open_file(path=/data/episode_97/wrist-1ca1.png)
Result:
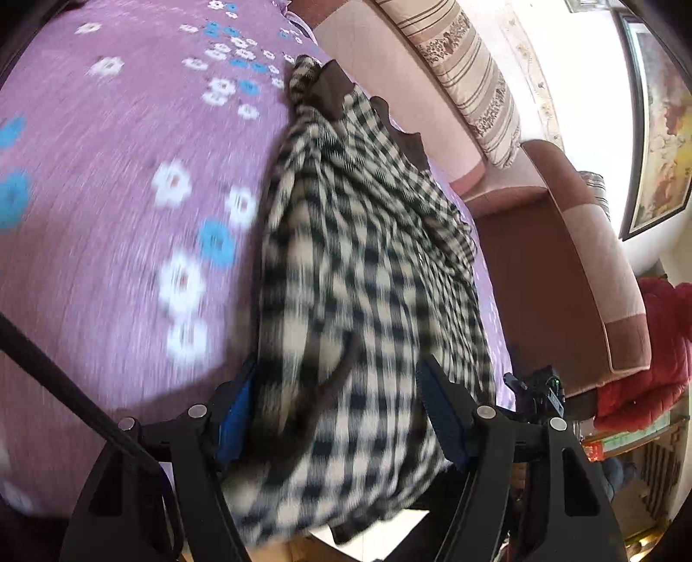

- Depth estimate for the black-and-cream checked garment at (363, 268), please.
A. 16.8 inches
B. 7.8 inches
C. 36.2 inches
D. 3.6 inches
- B. 7.8 inches
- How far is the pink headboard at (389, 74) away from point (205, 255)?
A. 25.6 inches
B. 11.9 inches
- A. 25.6 inches
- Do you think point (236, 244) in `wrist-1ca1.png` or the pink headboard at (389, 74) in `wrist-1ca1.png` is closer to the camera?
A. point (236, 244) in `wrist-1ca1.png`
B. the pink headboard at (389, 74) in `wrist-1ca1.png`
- A. point (236, 244) in `wrist-1ca1.png`
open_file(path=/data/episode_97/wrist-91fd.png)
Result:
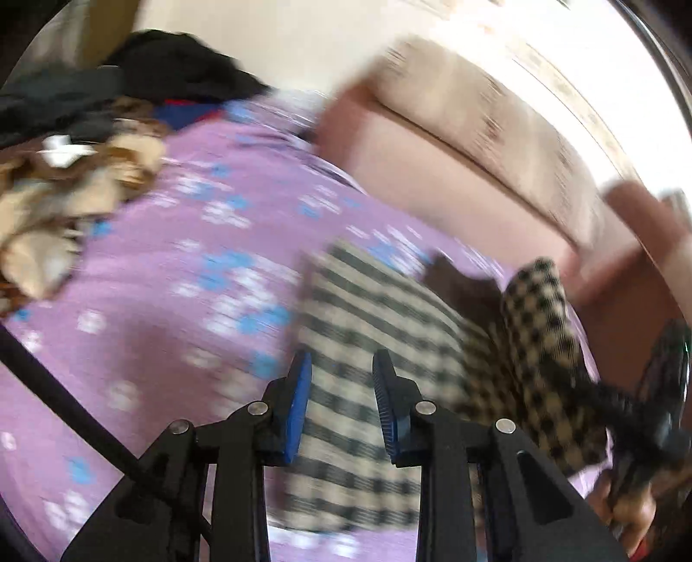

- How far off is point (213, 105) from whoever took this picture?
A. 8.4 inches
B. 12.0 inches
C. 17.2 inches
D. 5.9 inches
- C. 17.2 inches
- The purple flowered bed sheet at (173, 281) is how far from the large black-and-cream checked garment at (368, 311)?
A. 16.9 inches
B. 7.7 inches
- B. 7.7 inches
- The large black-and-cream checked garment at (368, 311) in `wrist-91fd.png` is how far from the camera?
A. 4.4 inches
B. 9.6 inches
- B. 9.6 inches
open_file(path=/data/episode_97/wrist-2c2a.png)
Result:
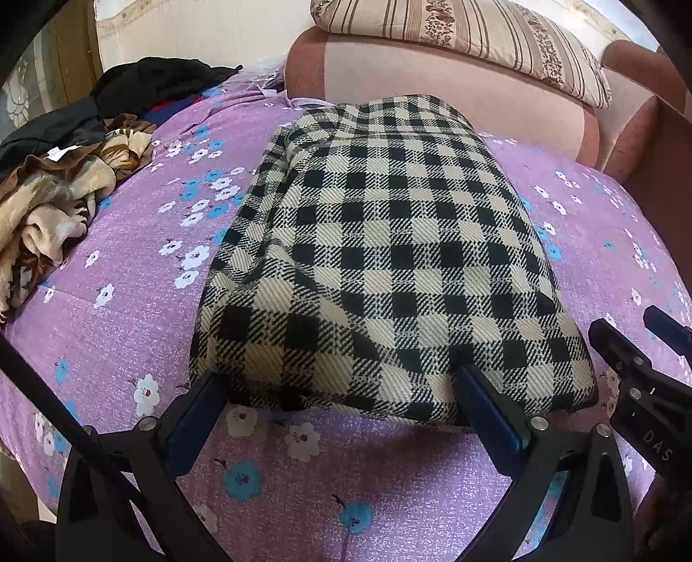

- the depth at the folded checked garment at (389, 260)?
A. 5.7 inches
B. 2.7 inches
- A. 5.7 inches
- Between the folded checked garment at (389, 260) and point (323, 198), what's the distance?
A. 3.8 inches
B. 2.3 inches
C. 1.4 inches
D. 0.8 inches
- B. 2.3 inches
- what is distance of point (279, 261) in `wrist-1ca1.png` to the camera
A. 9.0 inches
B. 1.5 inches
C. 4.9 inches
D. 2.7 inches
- C. 4.9 inches
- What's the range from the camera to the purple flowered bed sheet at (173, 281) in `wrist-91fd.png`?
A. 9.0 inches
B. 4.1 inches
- A. 9.0 inches
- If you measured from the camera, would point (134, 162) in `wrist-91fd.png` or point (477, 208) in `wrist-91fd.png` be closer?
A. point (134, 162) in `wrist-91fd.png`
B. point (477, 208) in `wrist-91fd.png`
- A. point (134, 162) in `wrist-91fd.png`
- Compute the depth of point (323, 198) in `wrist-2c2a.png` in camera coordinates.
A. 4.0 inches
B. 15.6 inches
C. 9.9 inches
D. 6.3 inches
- D. 6.3 inches
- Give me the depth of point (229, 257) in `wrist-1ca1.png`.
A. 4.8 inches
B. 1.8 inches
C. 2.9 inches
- A. 4.8 inches
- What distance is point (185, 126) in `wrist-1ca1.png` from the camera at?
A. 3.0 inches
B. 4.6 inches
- B. 4.6 inches
